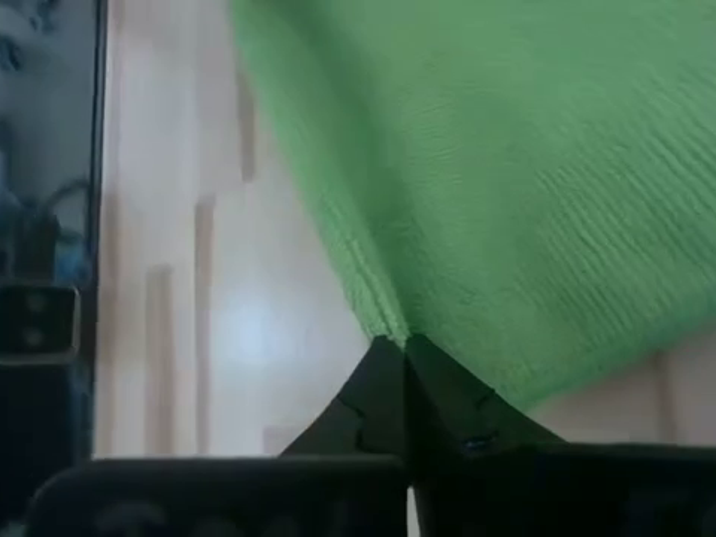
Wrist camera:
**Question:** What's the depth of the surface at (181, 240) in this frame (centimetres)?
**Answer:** 22.2 centimetres.

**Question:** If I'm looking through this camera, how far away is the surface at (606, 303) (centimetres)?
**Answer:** 10.4 centimetres.

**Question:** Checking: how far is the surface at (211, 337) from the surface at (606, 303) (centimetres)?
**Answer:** 15.1 centimetres.

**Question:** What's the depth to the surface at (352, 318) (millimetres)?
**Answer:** 157 millimetres.

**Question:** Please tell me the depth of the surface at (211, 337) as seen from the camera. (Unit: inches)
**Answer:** 7.9 inches.

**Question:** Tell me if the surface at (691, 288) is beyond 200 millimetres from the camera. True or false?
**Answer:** False.

